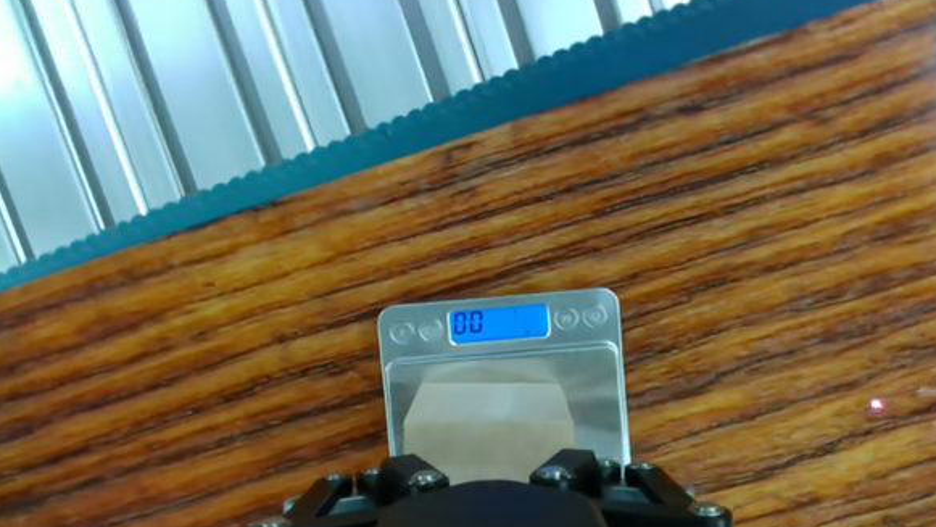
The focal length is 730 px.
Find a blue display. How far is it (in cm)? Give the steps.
Pixel: (511, 323)
Opposite edges: (449, 328), (549, 320)
Size in the image = √((549 − 449)² + (328 − 320)²) = 100 px
Real size ≈ 4.4 cm
Distance = focal length × real size ÷ size in the image = 730 × 4.4 ÷ 100 = 32.1 cm
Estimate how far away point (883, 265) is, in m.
0.327
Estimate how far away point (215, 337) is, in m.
0.328
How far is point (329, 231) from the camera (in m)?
0.325
